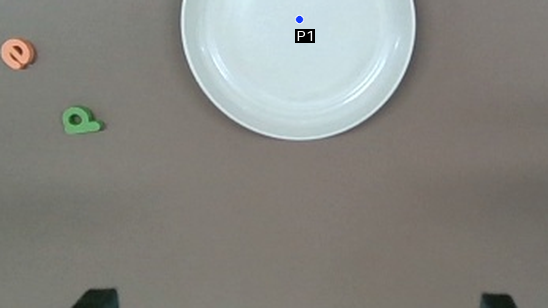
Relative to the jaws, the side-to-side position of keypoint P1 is 2.6 centimetres left.
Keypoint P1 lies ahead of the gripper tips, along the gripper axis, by 38.4 centimetres.
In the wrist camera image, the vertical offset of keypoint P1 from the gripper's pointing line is 7.3 centimetres up.
